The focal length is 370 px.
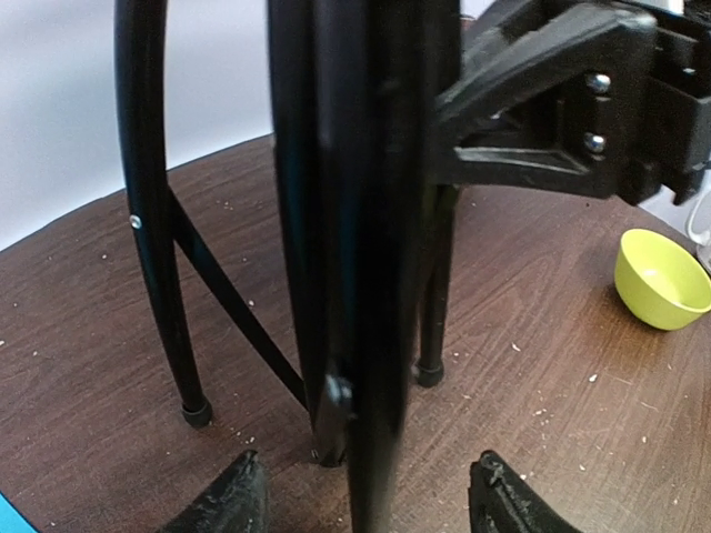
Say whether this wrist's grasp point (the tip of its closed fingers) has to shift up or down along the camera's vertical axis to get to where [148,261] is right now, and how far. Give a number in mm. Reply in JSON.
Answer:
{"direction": "up", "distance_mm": 59}

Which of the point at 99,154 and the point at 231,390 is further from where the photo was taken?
the point at 99,154

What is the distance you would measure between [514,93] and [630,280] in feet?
0.883

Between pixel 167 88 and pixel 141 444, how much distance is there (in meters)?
0.426

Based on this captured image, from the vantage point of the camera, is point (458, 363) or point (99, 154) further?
point (99, 154)

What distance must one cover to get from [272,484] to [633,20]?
0.844 feet

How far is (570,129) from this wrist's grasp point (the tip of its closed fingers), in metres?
0.123

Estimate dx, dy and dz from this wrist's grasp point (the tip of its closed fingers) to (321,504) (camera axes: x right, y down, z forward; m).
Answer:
(-0.025, 0.072, 0.086)

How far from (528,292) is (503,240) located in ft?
0.240

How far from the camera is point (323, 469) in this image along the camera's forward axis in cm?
19.5

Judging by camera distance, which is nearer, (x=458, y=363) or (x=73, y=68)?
(x=458, y=363)

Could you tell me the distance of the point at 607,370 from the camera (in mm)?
249

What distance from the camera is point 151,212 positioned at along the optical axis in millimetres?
108

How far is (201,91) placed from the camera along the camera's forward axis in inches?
17.14

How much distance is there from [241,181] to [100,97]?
0.725ft

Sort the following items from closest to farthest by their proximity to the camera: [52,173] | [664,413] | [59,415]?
[59,415], [664,413], [52,173]

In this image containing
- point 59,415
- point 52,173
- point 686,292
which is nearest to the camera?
point 59,415

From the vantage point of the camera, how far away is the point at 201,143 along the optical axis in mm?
475

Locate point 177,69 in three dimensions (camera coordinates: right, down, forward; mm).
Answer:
(-245, -272, 395)

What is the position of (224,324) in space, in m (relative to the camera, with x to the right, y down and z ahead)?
(-0.105, 0.035, 0.266)

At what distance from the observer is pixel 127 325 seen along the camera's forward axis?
0.256 metres

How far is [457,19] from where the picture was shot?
84 millimetres

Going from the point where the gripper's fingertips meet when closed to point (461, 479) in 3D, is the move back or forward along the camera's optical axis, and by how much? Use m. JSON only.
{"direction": "forward", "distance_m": 0.099}

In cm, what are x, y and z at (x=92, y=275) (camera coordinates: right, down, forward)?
(-26.0, -0.2, 29.2)

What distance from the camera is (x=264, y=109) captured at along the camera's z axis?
0.518 metres

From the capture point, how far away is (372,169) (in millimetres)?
61

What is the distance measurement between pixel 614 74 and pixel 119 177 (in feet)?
1.708
